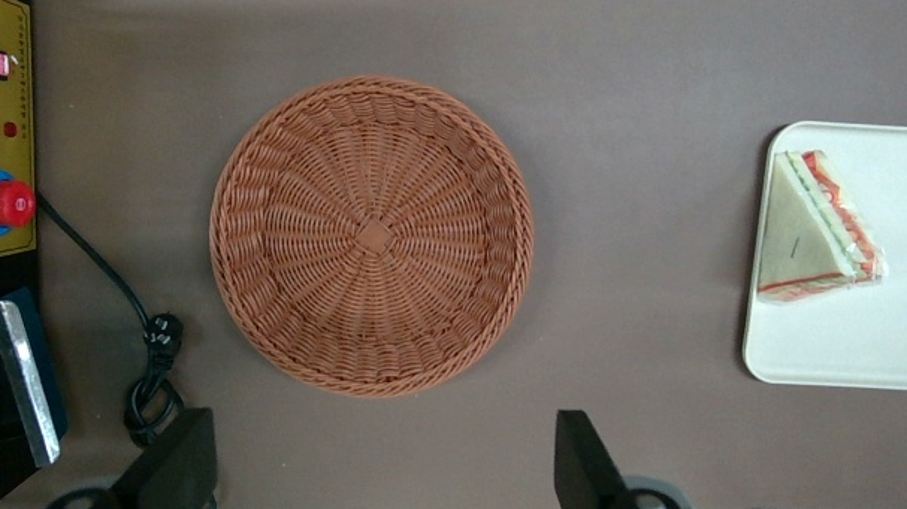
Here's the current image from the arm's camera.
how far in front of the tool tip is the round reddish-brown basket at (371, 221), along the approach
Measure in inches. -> 16.0
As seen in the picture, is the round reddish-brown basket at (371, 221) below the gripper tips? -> no
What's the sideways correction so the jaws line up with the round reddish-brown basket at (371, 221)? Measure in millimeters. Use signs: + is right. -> -45
